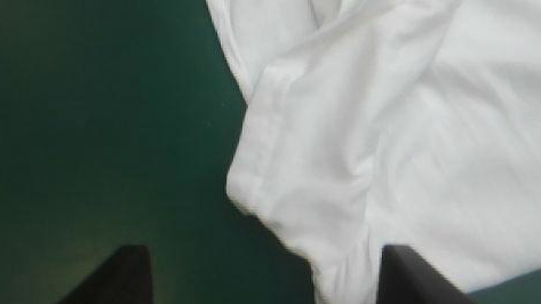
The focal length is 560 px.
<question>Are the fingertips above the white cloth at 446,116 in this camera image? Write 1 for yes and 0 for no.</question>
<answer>0.</answer>
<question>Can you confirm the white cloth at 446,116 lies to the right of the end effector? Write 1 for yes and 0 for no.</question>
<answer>1</answer>
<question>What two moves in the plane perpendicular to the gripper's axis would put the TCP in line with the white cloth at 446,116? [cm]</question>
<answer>Right 9.7 cm and down 2.4 cm.</answer>
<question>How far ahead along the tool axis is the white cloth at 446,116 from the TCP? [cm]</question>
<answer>Approx. 18.2 cm.</answer>
